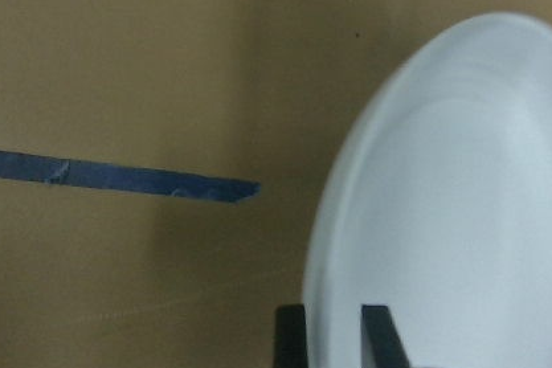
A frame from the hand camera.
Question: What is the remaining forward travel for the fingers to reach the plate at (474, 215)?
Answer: ~80 millimetres.

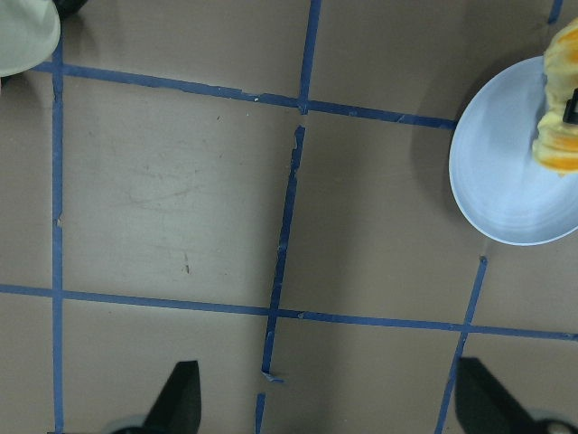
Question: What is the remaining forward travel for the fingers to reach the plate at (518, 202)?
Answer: ~320 millimetres.

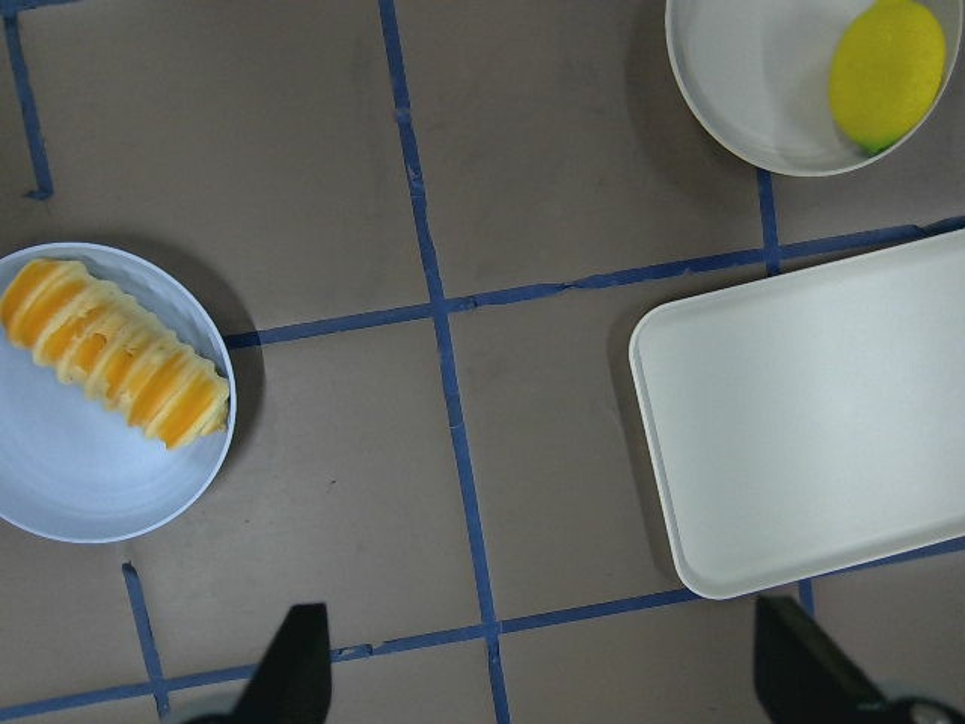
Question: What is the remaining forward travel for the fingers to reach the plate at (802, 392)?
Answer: ~347 millimetres.

